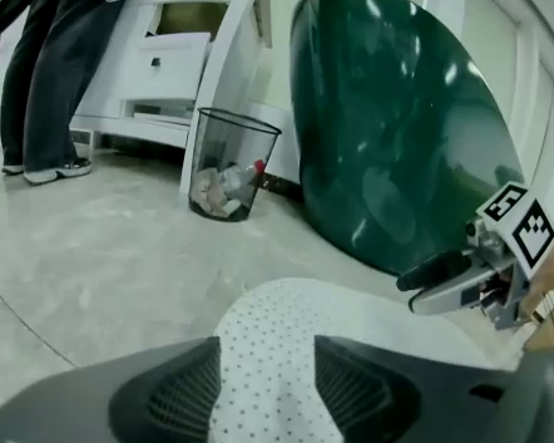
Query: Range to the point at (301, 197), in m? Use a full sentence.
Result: The point at (301, 197) appears at a camera distance of 1.030 meters.
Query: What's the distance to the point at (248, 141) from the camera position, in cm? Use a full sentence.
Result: The z-distance from the camera to the point at (248, 141) is 44.6 centimeters.
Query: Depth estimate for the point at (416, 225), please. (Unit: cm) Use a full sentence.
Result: The distance between the lens and the point at (416, 225) is 42.5 centimeters.
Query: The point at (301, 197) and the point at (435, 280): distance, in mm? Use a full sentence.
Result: The estimated distance from the point at (435, 280) to the point at (301, 197) is 852 millimeters.
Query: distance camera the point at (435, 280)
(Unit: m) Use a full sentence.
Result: From the viewpoint of this photo, the point at (435, 280) is 0.207 meters away.
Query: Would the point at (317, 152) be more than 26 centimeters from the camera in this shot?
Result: Yep.
